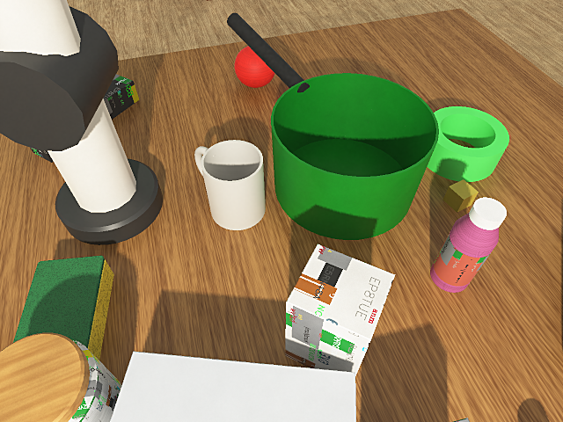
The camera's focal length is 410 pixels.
Input: Distance from camera: which is greater, the sponge at [69, 301] or the cube at [460, 195]?
Output: cube
Input: Could you estimate how far the pot at [347, 144] is from the camera, in inches? Number only.
Output: 24.8
Input: Check: point [541, 185] nearer than 30 in to camera?
Output: yes
Input: Say whether point [351, 388] sits closer to the lens than the mug at [237, 195] does.
Output: yes
Input: How much larger is the depth of point [454, 177] than that of point [341, 286], in inches? Number only.
Output: 9.4
Input: Depth estimate for point [38, 309], please. I need it in inches. Number only.
Output: 16.4
